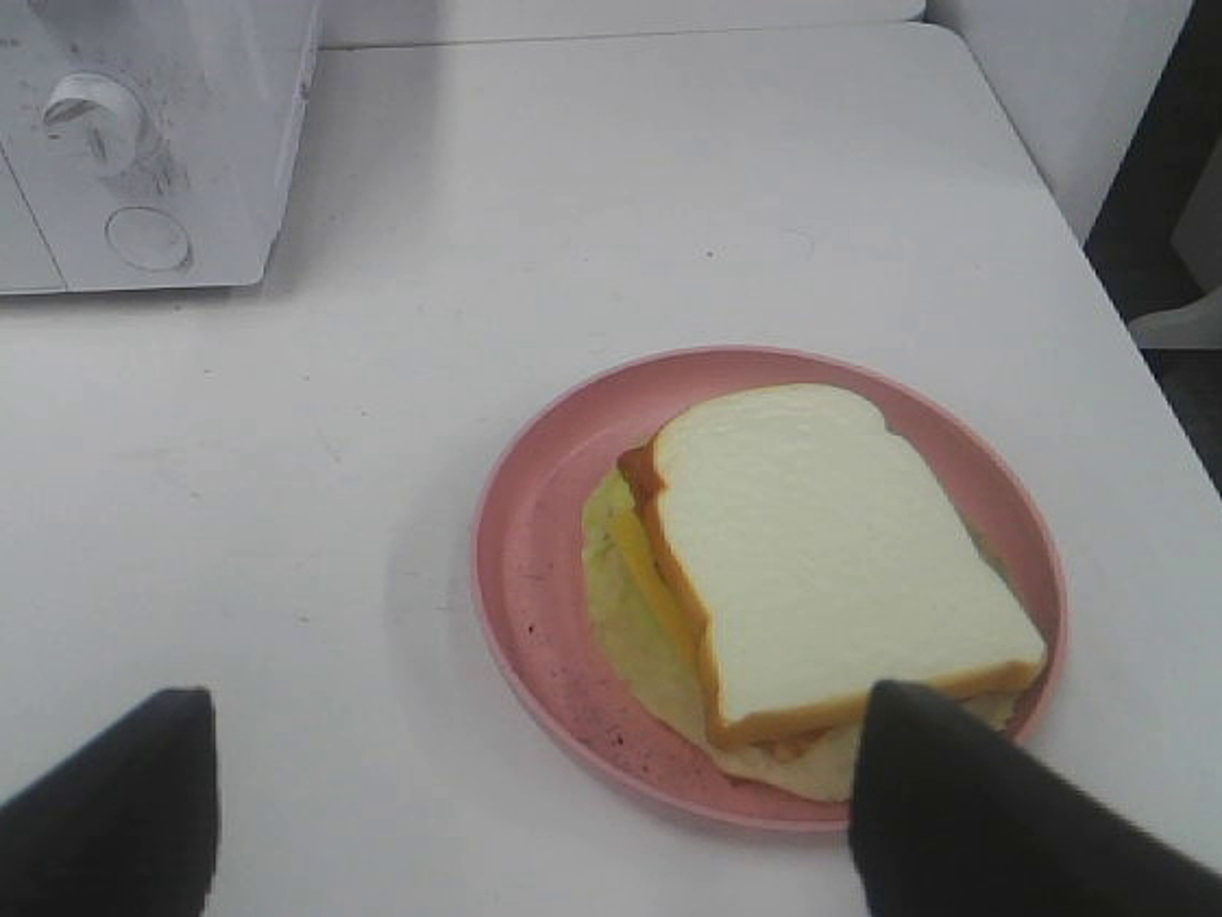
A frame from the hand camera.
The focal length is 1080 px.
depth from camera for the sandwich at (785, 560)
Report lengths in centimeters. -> 36.3
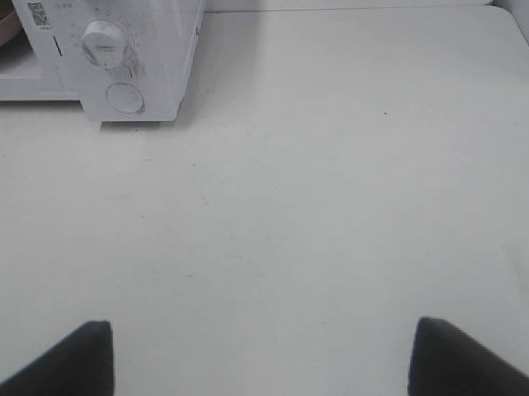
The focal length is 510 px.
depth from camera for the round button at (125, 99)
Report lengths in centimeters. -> 50.1
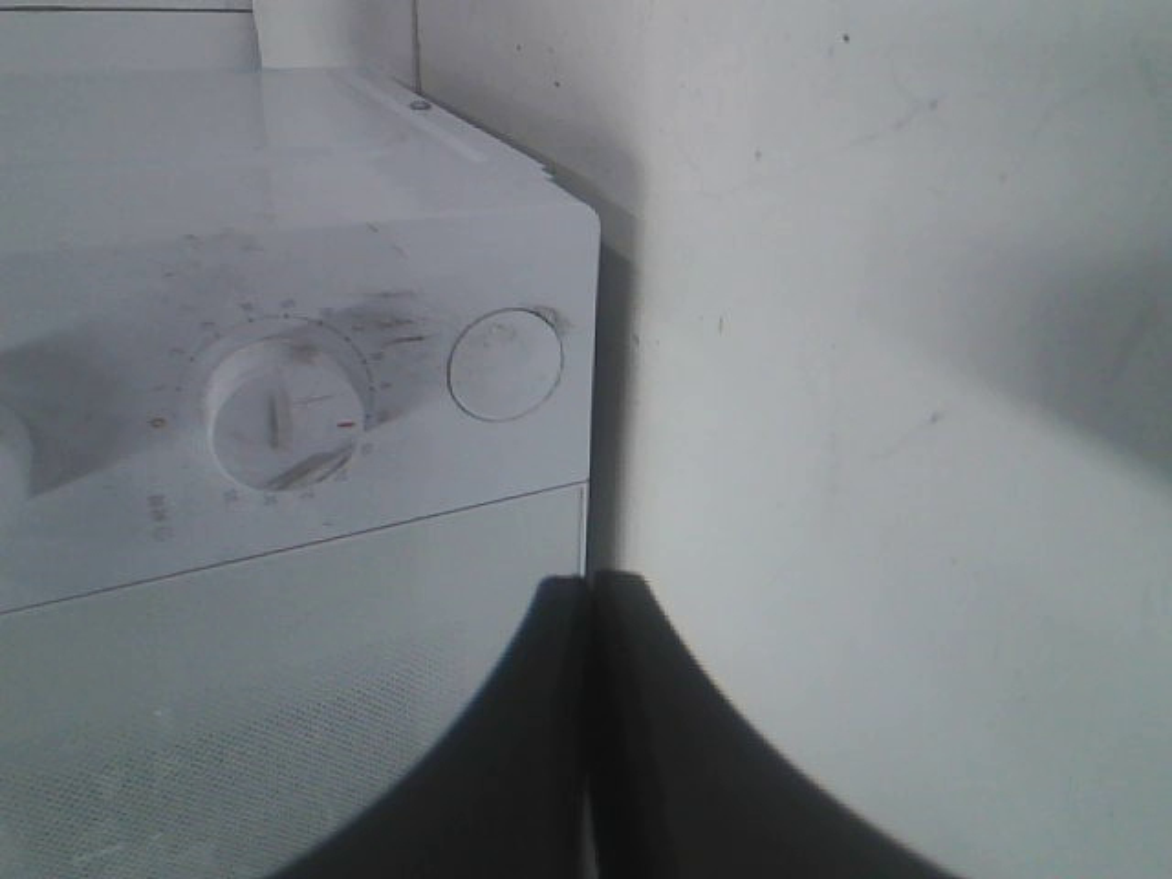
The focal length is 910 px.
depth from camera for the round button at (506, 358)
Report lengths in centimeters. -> 26.2
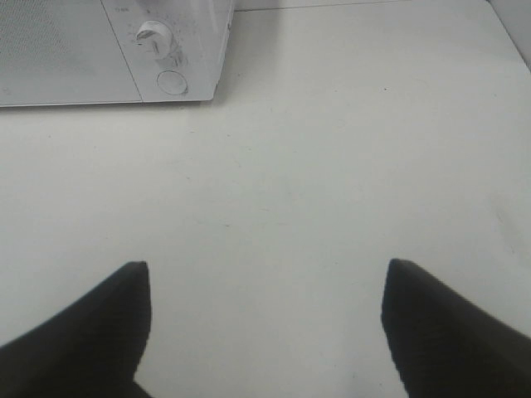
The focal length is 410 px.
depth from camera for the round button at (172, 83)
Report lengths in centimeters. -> 50.9
